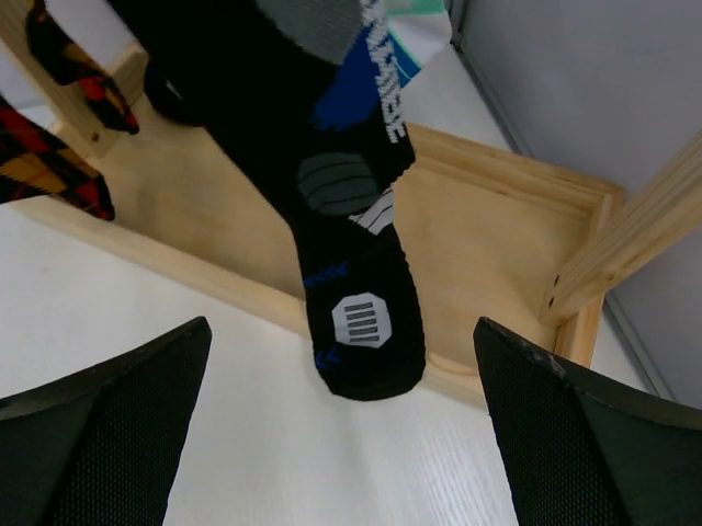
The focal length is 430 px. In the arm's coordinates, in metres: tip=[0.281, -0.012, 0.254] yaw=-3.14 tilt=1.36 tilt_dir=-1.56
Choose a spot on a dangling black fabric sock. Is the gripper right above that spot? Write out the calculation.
Dangling black fabric sock: at (296, 93)
Going straight down, the gripper lands at: (355, 424)
Gap right in the image ≈ -0.016 m
Gap up in the image ≈ 0.082 m
Image right, in the arm's axes = (cos(yaw), sin(yaw)) = (cos(-3.14), sin(-3.14)) = (-1.000, -0.002)
Image up, in the arm's axes = (-sin(yaw), cos(yaw)) = (0.002, -1.000)
Move = gap right × image right + gap up × image up = -0.016 × (-1.000, -0.002) + 0.082 × (0.002, -1.000) = (0.016, -0.082) m
New position = tip + move = (0.281, -0.012) + (0.016, -0.082) = (0.297, -0.094) m
Distance to move = √(0.016² + (-0.082)²) = 0.084 m
Lined up (within 0.02 m)? 0.084 ≥ 0.02, so no
